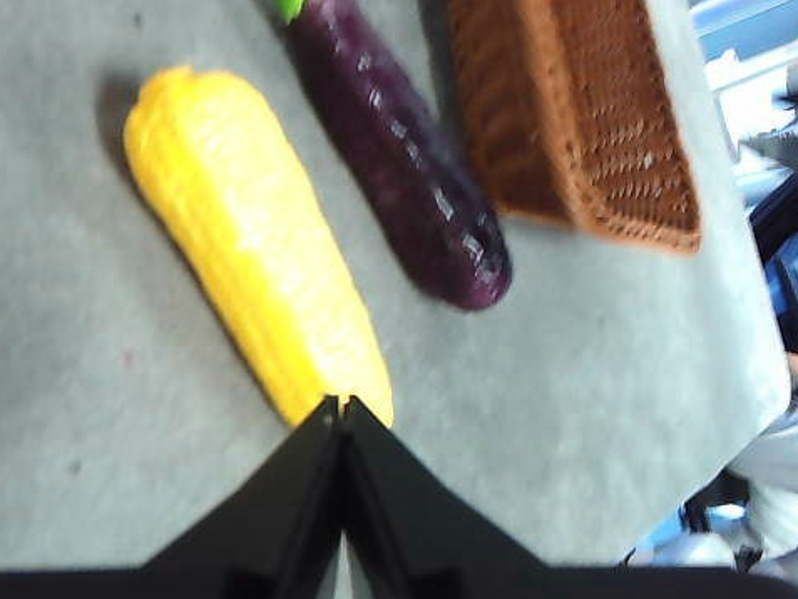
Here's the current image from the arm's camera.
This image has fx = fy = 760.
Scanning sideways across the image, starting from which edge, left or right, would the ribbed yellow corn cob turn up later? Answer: right
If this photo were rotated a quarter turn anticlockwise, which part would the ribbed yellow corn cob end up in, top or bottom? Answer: bottom
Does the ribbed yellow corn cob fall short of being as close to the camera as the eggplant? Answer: no
